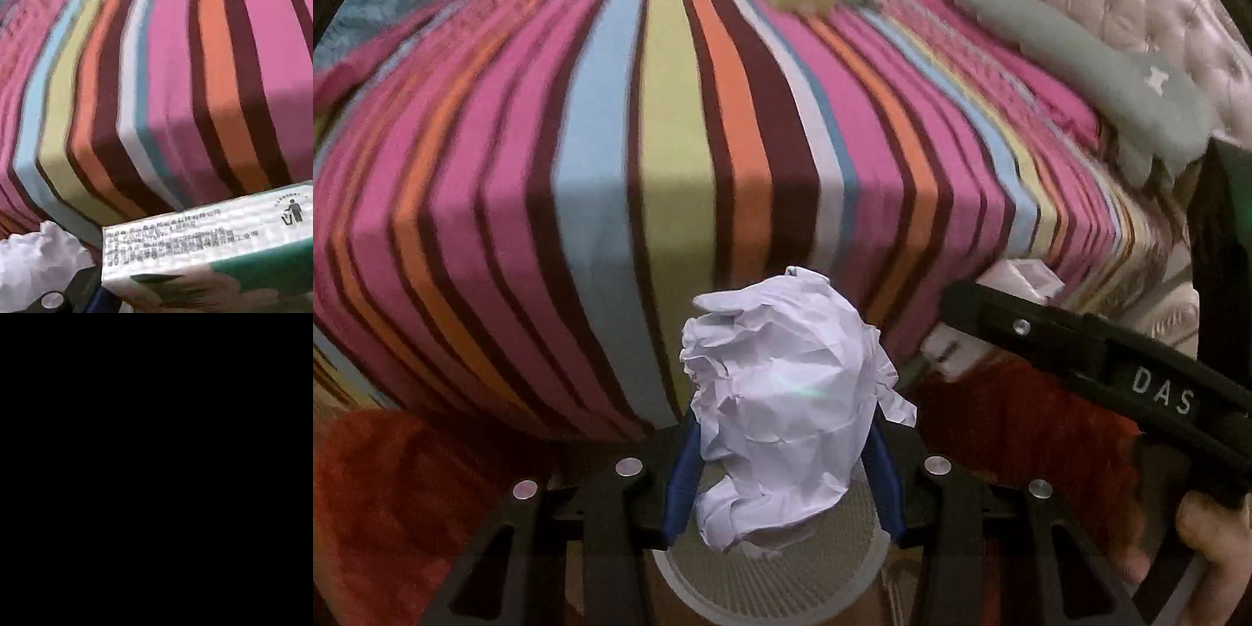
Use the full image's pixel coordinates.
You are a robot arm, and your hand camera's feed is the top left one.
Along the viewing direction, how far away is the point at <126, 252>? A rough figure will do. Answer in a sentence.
The camera is 92 millimetres from the point at <126, 252>.
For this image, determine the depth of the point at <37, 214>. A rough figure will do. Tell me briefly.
267 millimetres.
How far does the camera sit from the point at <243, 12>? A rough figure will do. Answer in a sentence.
The point at <243, 12> sits about 165 millimetres away.
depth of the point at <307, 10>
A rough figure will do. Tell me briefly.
Estimated at 141 millimetres.
